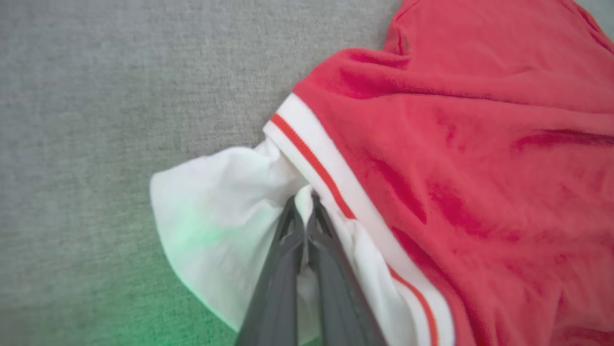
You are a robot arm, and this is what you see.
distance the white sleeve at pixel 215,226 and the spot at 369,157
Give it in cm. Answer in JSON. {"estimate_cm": 6.9}
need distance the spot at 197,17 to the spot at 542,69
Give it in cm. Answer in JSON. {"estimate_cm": 21.5}
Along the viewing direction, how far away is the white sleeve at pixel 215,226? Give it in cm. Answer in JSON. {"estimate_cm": 8.3}
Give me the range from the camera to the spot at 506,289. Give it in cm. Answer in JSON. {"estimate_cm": 11.1}
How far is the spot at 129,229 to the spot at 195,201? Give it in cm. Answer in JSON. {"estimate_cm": 2.5}
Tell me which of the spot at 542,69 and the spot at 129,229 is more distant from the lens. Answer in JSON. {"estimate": "spot at 542,69"}
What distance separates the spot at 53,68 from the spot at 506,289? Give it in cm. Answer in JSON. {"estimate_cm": 22.6}
